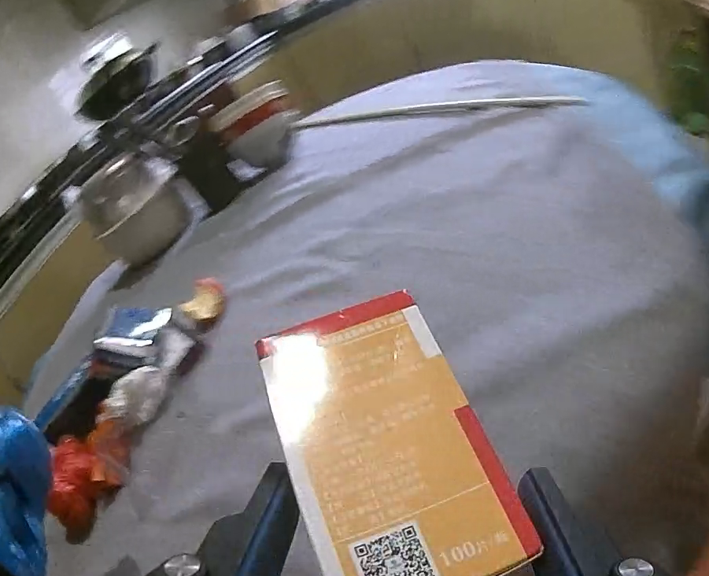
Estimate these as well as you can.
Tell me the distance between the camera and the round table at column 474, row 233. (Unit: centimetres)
33.4

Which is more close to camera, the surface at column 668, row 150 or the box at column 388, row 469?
box at column 388, row 469

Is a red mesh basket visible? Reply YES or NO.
NO.

